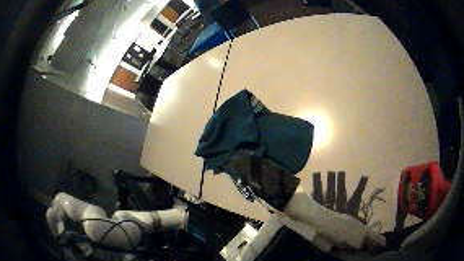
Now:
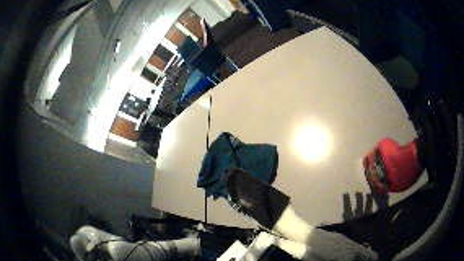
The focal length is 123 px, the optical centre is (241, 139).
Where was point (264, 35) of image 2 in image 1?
[296, 5]
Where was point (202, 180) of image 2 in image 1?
[203, 147]
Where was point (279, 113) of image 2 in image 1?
[322, 85]
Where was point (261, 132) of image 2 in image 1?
[294, 102]
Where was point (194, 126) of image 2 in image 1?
[202, 79]
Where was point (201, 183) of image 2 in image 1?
[201, 151]
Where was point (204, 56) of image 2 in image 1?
[224, 9]
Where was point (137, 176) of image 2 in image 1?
[131, 129]
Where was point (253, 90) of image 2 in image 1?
[288, 49]
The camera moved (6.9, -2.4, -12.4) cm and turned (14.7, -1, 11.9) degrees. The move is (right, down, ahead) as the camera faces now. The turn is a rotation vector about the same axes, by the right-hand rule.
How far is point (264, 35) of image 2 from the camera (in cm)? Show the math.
In image 1: (296, 5)
Lens distortion: too large to triangulate
Depth by eye: about 241.4 cm
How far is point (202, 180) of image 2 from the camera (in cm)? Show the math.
In image 1: (203, 147)
Lens distortion: small
With the camera's turn undone = (203, 147) rotated by (-14.7, 1, -11.9) degrees = (209, 188)
Disparity in y = 188 - 180 = 8 px, too small to triangulate
Depth by eye: about 48.9 cm
